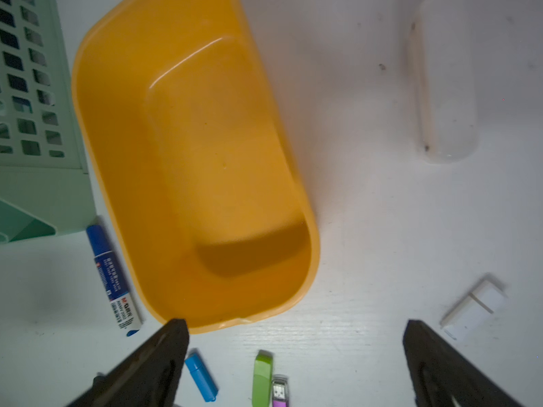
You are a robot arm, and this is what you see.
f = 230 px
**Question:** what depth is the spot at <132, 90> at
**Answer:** 234 millimeters

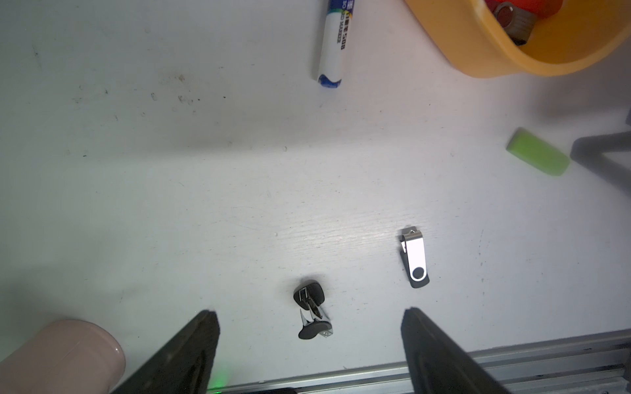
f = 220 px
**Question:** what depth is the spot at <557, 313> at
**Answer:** 250 millimeters

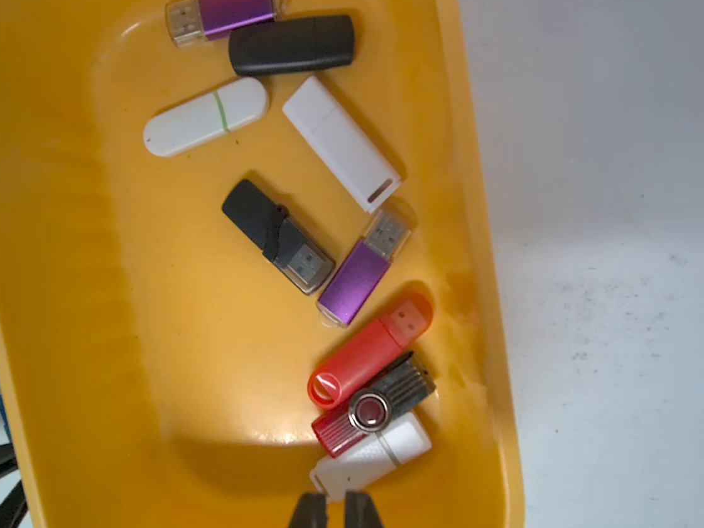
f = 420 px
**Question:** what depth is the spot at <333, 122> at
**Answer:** 175 millimeters

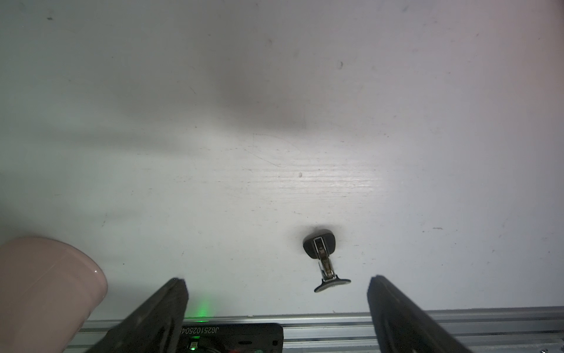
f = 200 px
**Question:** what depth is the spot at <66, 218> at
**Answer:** 160 millimeters

